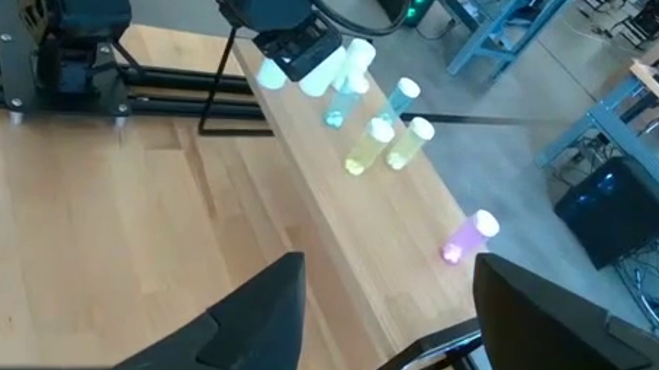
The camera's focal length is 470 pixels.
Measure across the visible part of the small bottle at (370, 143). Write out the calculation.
True span: about 6.5 cm
Opposite edges: (349, 170), (387, 122)
Span in the image = sqrt((387 - 349)^2 + (170 - 122)^2) = 61 px
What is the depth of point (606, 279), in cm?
280.5
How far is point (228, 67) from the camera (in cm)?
75.0
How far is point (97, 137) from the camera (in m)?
0.544
